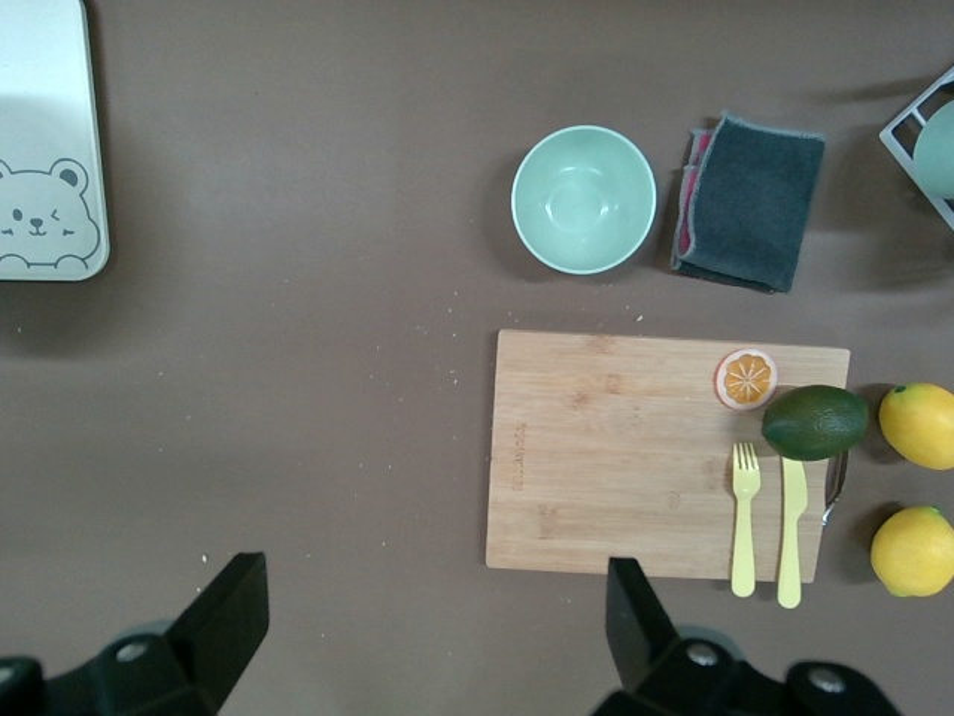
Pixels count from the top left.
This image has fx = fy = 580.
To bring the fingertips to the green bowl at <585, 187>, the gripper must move 0.106 m to the right, 0.171 m up and 0.364 m forward.
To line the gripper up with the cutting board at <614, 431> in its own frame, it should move 0.142 m to the right and 0.052 m down.
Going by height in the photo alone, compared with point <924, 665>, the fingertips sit higher.
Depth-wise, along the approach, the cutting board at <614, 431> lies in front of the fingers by 0.379 m.
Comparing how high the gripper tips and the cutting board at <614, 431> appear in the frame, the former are lower.
